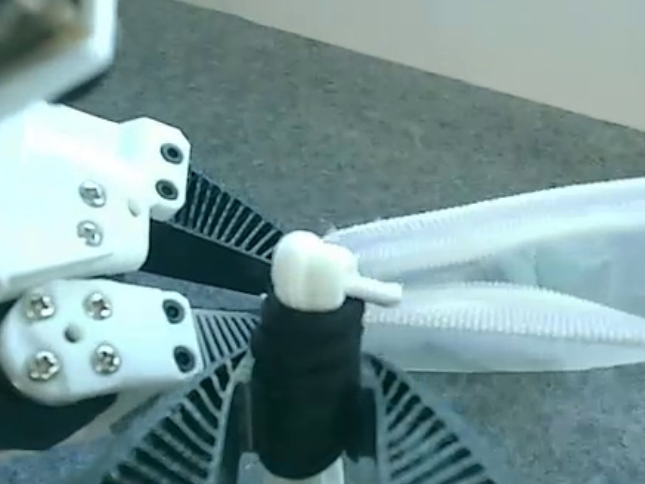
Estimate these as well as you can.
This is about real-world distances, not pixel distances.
need distance the point at (282,276) to the point at (192,199)

The 3D distance between the point at (282,276) and the point at (192,199) comes to 2.7 inches.

need distance the point at (166,189) to the point at (383,166)

The 3D distance between the point at (166,189) and the point at (383,166) comes to 12.3 inches.

need distance the point at (602,168) to the point at (329,50)

The 3D distance between the point at (602,168) and the point at (329,50) comes to 9.5 inches.

Please tell me the depth of the point at (192,199) as seen from the camera.

The distance between the lens and the point at (192,199) is 6.3 inches.

is the point at (329,50) closer than 15 inches to the camera
(Y/N)

N

Need depth of the point at (282,276) from the camera.

The photo places the point at (282,276) at a depth of 3.9 inches.

How far back from the lens is the point at (602,168)?

Seen from the camera, the point at (602,168) lies at a depth of 18.4 inches.

Camera distance of the point at (357,109)?

In camera coordinates, the point at (357,109) has a depth of 19.6 inches.

